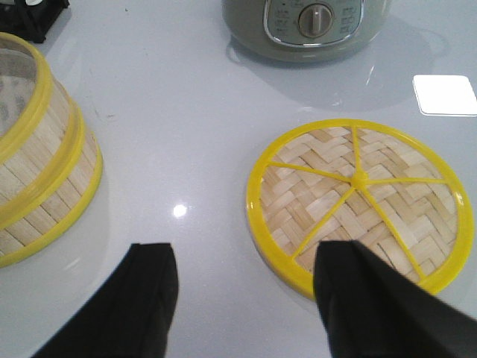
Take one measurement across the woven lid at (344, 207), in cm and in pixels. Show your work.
Physical span ≈ 21.6 cm
Edges: (248, 211), (469, 203)
Span in pixels = √((469 - 248)² + (211 - 203)²) = 221 px
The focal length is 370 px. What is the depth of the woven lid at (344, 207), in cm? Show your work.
Depth = focal length · physical span / span in pixels = 370 · 21.6 / 221 = 36.2 cm
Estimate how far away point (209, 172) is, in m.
0.426
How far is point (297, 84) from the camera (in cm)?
51.0
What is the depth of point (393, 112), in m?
0.467
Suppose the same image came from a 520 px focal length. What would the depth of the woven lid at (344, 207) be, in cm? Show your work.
Depth = focal length · physical span / span in pixels = 520 · 21.6 / 221 = 50.8 cm
